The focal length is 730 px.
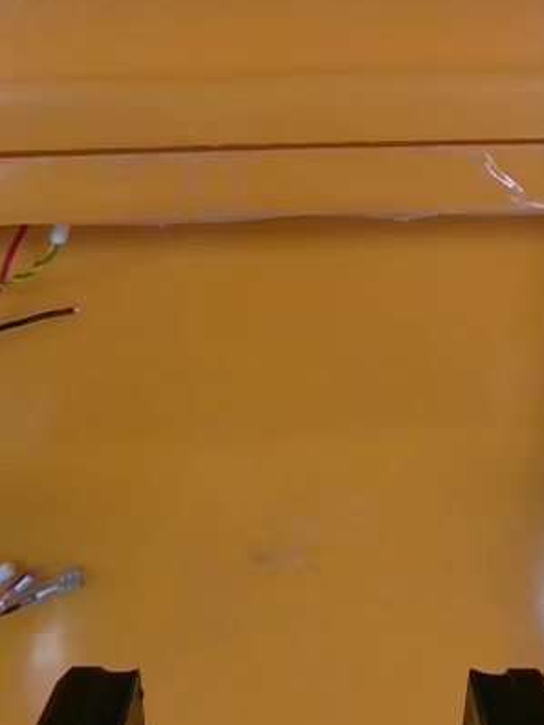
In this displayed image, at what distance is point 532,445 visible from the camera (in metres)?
0.256

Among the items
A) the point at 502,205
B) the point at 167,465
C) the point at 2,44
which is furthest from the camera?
the point at 167,465

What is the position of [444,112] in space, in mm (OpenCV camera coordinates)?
(39, -57, 161)

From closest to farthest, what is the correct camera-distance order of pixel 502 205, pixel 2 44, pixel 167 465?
pixel 502 205 < pixel 2 44 < pixel 167 465

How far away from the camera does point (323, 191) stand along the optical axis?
166 millimetres

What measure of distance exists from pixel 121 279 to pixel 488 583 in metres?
0.175

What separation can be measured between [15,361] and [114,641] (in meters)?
0.114

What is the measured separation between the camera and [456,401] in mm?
251

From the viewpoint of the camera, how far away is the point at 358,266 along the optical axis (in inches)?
9.31

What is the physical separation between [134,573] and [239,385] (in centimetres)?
8.2

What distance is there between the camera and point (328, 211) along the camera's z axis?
16.8 cm

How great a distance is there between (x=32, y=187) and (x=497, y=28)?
0.147 metres

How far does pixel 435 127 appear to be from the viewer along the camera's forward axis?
6.39 inches

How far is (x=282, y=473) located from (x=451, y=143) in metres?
0.135

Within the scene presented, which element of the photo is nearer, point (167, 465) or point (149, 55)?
point (149, 55)

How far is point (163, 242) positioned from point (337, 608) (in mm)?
150

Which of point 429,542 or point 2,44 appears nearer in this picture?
point 2,44

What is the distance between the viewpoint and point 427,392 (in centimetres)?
24.9

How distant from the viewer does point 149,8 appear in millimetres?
213

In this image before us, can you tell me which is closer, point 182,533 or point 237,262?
point 237,262

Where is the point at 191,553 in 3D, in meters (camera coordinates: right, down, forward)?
(-0.029, 0.070, 0.267)

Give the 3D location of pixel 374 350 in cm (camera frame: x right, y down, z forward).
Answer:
(3.5, -0.4, 24.5)

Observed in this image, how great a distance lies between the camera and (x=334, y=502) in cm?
26.1
